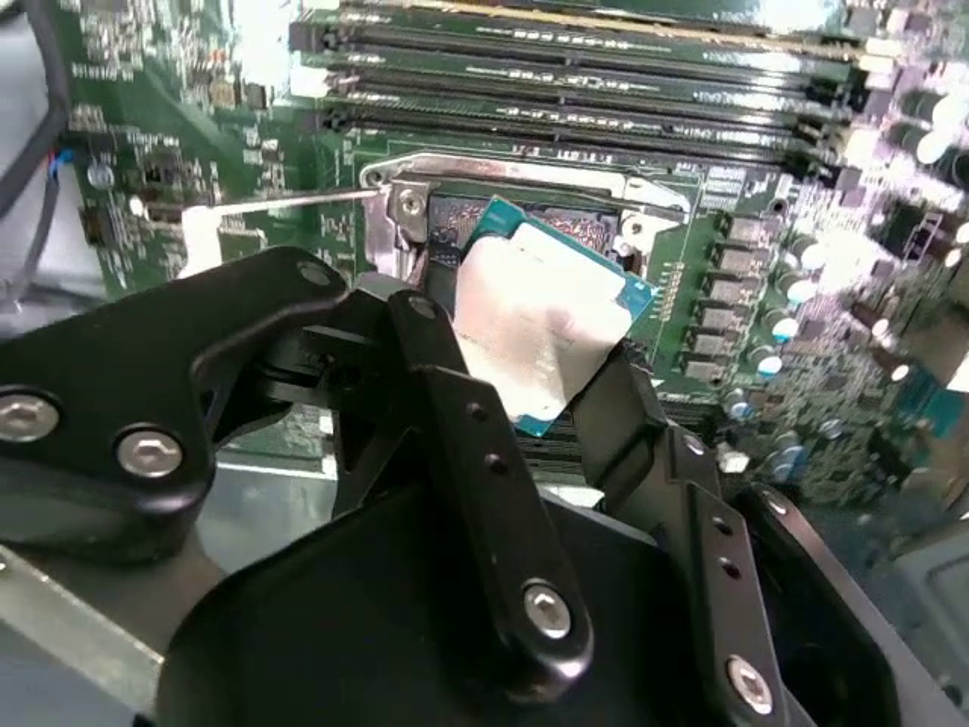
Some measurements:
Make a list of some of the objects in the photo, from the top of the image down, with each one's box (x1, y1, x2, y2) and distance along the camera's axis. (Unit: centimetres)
black cable: [0, 0, 70, 218]; 16.4 cm
green motherboard: [56, 0, 969, 503]; 18.2 cm
black RAM slot: [291, 24, 813, 92]; 15.0 cm
black RAM slot: [344, 68, 799, 133]; 16.7 cm
black RAM slot: [301, 106, 798, 171]; 16.6 cm
cylindrical capacitor: [890, 124, 951, 165]; 16.8 cm
cylindrical capacitor: [933, 147, 969, 192]; 17.5 cm
black cable: [0, 173, 59, 310]; 16.0 cm
cylindrical capacitor: [940, 212, 969, 245]; 17.7 cm
cylindrical capacitor: [790, 235, 827, 271]; 18.5 cm
cylindrical capacitor: [928, 239, 963, 268]; 17.9 cm
cylindrical capacitor: [777, 271, 818, 306]; 19.0 cm
cylindrical capacitor: [849, 301, 890, 338]; 19.7 cm
cylindrical capacitor: [763, 309, 799, 342]; 19.8 cm
cylindrical capacitor: [746, 345, 783, 377]; 20.6 cm
cylindrical capacitor: [872, 347, 910, 383]; 20.4 cm
cylindrical capacitor: [722, 388, 752, 421]; 21.7 cm

